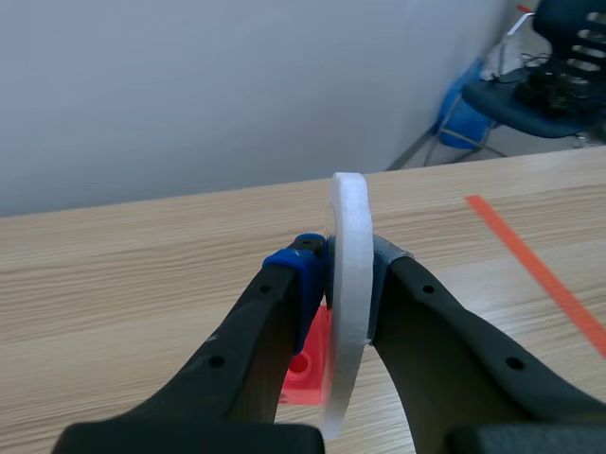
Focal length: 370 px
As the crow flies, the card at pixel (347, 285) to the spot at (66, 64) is 50.8 cm.
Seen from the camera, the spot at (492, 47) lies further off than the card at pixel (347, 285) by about 183.1 cm.
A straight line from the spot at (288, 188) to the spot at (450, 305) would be 32.9 cm long.
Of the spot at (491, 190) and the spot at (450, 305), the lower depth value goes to the spot at (450, 305).
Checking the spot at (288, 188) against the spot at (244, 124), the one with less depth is the spot at (288, 188).
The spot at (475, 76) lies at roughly 184.0 cm from the camera.
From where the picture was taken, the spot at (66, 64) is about 43.6 cm away.
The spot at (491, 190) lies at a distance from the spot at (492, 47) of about 191.3 cm.
